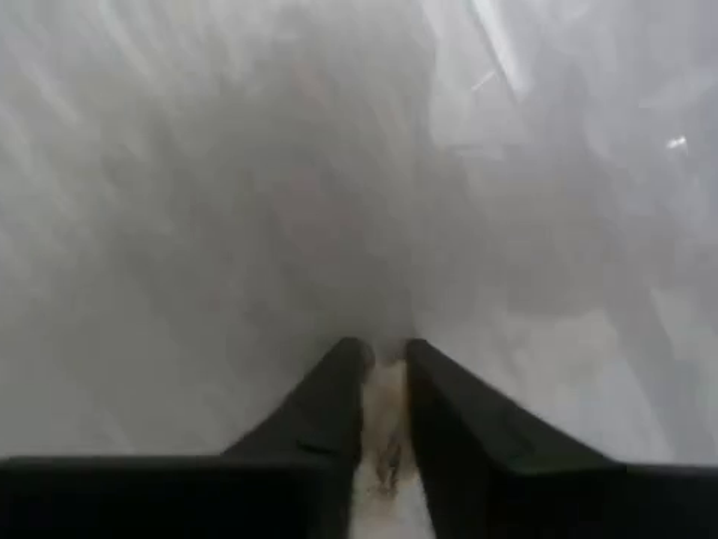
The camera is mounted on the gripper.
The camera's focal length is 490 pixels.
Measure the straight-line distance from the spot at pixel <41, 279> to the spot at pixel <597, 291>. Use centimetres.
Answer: 11.3
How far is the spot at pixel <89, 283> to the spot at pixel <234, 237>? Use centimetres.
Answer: 3.2
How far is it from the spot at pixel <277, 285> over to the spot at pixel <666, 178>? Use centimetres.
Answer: 7.7
